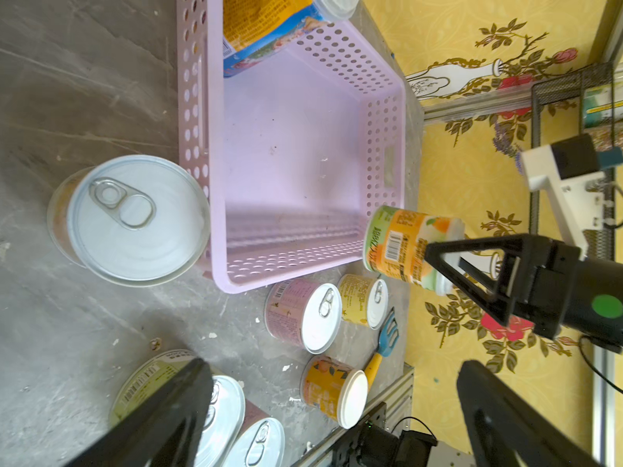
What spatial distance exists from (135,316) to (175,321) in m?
0.032

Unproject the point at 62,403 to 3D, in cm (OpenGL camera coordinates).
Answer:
(-16.7, -10.7, -19.1)

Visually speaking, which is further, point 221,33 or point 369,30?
point 369,30

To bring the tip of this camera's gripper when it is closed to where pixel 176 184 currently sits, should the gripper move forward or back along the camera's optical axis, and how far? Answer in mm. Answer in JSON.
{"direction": "forward", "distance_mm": 82}

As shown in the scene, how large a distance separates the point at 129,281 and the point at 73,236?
0.035m

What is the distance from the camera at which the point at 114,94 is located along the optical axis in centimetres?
20.0

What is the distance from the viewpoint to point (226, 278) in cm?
18.4

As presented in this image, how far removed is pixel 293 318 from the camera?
0.954ft

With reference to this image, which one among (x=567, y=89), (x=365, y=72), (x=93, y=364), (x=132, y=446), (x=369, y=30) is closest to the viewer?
(x=132, y=446)

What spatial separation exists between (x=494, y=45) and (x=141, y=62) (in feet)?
2.267

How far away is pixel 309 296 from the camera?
291mm

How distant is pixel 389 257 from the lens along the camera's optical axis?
0.866ft

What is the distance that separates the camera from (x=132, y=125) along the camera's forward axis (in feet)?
0.689

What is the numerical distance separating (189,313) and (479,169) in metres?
0.793

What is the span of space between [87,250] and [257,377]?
9.25 inches

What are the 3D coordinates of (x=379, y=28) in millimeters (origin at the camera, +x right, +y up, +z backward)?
(148, 415, -545)

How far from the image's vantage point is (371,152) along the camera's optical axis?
45.3cm

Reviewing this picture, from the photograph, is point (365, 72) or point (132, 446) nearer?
point (132, 446)

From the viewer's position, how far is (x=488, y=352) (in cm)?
65.2

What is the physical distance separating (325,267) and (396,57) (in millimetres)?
593

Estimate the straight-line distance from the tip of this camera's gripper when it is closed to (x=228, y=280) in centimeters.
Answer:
11.2

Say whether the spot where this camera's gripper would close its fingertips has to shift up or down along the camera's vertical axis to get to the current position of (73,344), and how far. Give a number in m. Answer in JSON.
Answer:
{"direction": "down", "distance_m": 0.023}

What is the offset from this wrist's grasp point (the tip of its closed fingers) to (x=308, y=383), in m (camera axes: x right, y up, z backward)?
(-0.010, -0.148, -0.274)

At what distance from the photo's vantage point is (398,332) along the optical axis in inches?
25.13

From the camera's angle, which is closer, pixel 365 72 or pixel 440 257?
pixel 440 257

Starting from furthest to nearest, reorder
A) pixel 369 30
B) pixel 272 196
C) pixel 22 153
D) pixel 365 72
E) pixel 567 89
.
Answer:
pixel 567 89, pixel 369 30, pixel 365 72, pixel 272 196, pixel 22 153

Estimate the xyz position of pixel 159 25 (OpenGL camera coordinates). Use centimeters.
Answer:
(-12.3, 16.0, -21.9)
